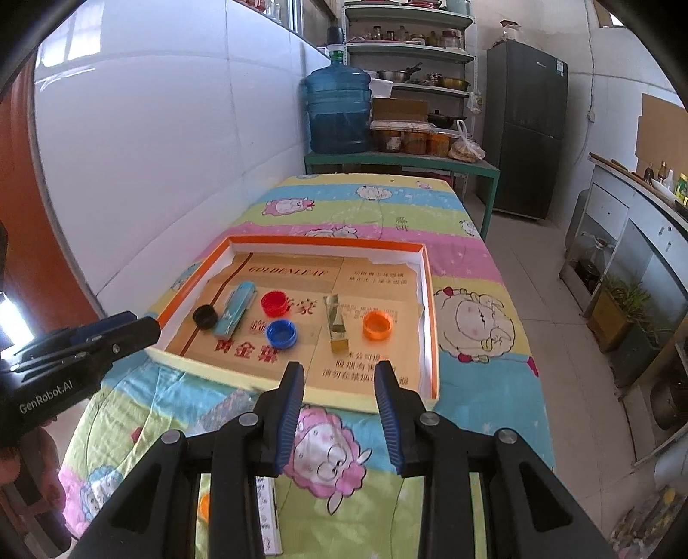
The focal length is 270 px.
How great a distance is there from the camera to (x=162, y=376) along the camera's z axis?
0.766 ft

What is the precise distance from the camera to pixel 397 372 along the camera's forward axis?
0.770ft

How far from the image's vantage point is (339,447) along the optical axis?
184 mm

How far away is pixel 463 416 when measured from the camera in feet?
0.64

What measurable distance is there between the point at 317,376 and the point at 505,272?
1.34 metres

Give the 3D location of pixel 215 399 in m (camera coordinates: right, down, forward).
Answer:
(-0.117, 0.092, 0.214)

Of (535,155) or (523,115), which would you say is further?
(535,155)

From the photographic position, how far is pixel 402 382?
22.6 centimetres

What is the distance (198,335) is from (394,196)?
50.6 centimetres

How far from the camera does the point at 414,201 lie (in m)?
0.55

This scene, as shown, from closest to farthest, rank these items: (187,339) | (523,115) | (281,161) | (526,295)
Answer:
(187,339) → (281,161) → (526,295) → (523,115)

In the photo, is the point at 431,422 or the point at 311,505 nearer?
the point at 431,422

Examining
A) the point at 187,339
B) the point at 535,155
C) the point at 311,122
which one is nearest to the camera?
the point at 187,339

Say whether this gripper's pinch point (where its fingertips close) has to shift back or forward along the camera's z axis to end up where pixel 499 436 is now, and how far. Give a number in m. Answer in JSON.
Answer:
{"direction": "back", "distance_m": 0.066}

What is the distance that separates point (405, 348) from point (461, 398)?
0.07 metres

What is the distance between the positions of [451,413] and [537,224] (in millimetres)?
2253

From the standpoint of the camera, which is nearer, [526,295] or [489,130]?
[526,295]

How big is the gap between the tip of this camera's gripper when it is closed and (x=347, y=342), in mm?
119

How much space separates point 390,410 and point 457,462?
33 mm

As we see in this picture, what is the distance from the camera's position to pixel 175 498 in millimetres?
43

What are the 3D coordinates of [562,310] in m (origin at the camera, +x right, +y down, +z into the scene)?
(1.099, 0.048, 0.971)

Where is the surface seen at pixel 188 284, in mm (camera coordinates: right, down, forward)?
(-199, -22, 305)

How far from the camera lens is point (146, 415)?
0.641 ft

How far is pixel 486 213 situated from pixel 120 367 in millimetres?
1282

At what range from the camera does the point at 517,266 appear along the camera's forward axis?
1.24 metres

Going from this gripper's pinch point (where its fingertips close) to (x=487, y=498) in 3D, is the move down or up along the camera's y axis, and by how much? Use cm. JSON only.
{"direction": "down", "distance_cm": 2.0}

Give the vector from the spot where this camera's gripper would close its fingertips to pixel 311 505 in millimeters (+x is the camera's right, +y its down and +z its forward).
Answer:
(-23, 113, 19)
